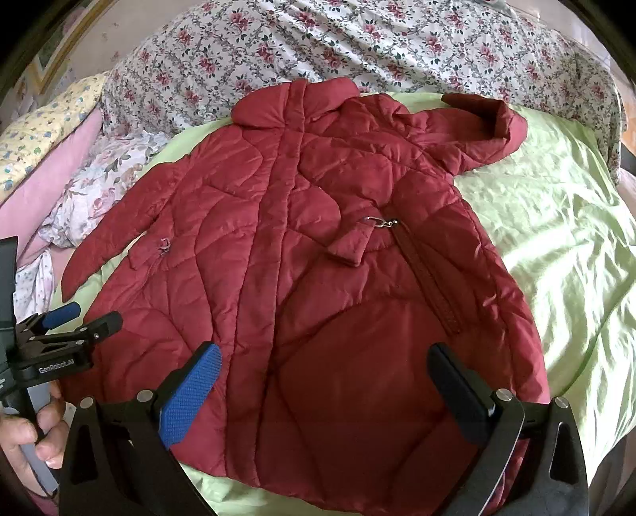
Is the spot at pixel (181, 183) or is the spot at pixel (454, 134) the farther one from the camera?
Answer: The spot at pixel (181, 183)
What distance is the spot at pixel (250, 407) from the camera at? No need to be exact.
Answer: 17 cm
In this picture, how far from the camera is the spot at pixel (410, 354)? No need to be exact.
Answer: 14 cm
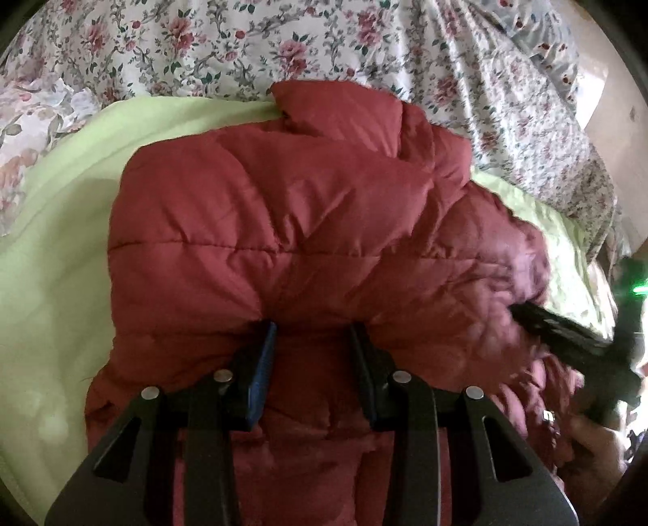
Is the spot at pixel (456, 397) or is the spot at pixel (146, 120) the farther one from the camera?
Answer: The spot at pixel (146, 120)
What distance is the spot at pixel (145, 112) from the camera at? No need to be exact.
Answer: 20 cm
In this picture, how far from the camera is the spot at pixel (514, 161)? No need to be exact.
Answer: 35 cm
